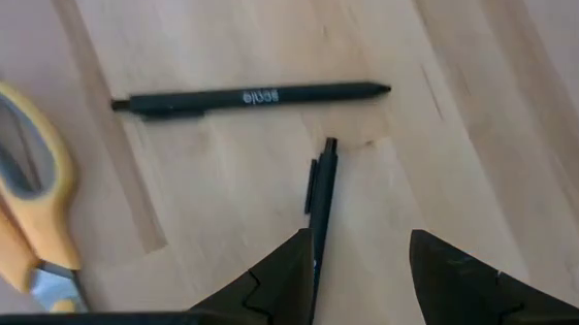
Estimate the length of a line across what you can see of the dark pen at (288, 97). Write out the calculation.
Physical size ≈ 14.3 cm
Edges: (113, 108), (388, 91)
Size in the image = √((388 - 113)² + (108 - 91)²) = 276 px
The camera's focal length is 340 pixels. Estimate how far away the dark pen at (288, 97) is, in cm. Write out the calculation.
Distance = focal length · physical size / size in the image = 340 · 14.3 / 276 = 17.6 cm
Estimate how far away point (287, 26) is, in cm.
18.5
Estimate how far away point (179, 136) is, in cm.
17.1
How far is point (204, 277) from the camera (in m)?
0.167
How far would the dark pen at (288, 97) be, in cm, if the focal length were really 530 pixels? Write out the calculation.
Distance = focal length · physical size / size in the image = 530 · 14.3 / 276 = 27.5 cm
